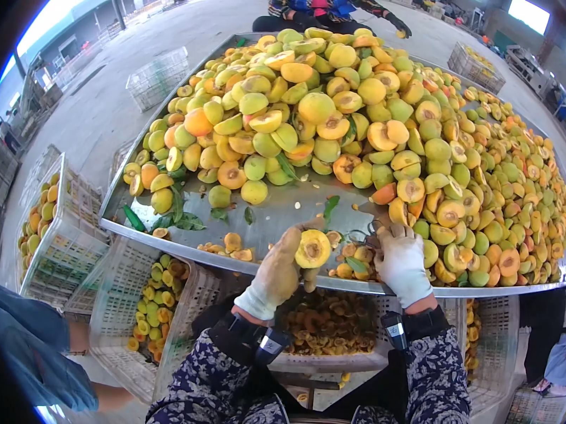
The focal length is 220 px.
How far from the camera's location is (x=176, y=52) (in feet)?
4.51

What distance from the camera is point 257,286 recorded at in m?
0.28

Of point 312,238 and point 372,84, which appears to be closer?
point 312,238

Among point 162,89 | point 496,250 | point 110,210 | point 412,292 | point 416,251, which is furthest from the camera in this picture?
point 162,89

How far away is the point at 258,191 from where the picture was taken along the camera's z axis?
1.505 feet

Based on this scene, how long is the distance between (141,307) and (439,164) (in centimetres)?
109.3

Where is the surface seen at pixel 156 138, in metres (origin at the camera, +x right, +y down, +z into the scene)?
(-0.360, -0.203, 0.509)

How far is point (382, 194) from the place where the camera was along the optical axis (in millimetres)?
418

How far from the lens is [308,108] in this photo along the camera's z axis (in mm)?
370

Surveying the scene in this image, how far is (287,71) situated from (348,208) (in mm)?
317

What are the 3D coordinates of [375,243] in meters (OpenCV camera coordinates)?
(0.175, 0.061, 0.387)

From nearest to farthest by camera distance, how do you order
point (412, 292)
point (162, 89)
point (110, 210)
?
1. point (412, 292)
2. point (110, 210)
3. point (162, 89)

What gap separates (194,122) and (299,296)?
23.41 inches

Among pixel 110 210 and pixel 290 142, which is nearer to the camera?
pixel 290 142

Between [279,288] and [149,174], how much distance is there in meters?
0.44

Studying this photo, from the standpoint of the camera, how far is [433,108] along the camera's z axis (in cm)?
37.2

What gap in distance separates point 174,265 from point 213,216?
45.1 centimetres

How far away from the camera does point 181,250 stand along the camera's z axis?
0.39 m

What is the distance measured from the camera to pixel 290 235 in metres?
0.29

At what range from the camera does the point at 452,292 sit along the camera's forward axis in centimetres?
32.7

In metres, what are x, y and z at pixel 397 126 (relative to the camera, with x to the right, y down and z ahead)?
(0.225, -0.175, 0.369)

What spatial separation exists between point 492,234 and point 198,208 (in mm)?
751

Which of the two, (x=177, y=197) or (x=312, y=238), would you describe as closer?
(x=312, y=238)
